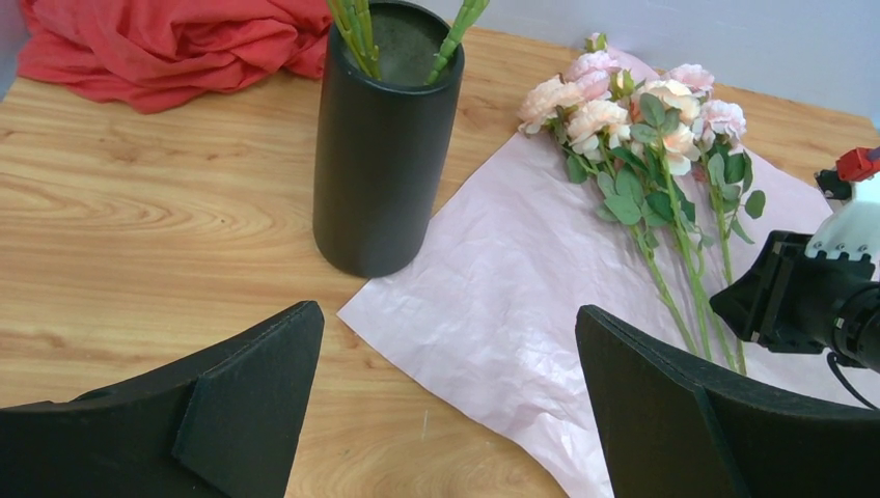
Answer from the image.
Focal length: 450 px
Panning a tight window horizontally from the bouquet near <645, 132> toward the vase: is that a pan to the left or right?
Left

With the camera looking straight north, which compass direction, west or east, leads from the vase toward the bouquet?
East

If the arm drove the camera straight at either of the bouquet or the vase at the same speed, which would leave more time to stop before impact?
The bouquet

Compared with the spot now at the image centre, does the red cloth near <144, 52> slip out of the picture later or earlier when the camera turns left?
Later

Towing the vase and the bouquet away from the lens together, is the bouquet the trailing one?
No

